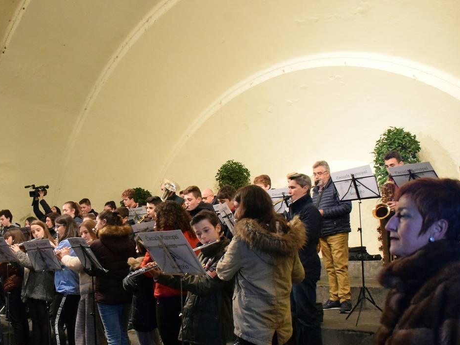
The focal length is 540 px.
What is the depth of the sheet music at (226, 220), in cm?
603.5
